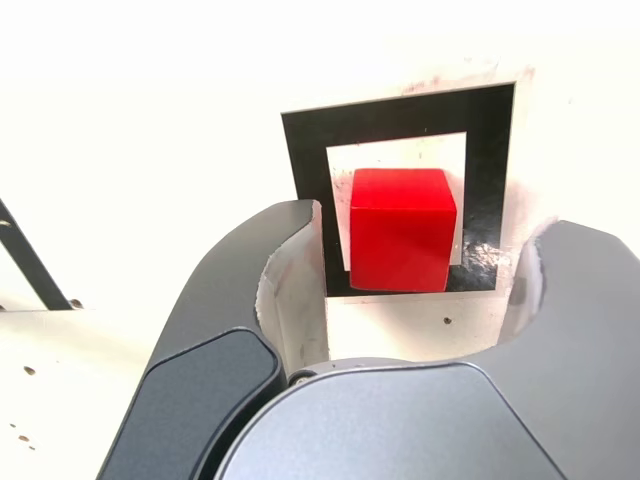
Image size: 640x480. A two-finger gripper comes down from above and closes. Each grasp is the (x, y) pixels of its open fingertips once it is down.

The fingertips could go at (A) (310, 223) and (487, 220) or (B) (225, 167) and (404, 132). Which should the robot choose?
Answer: A

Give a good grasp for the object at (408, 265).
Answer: [[329, 216], [465, 216]]

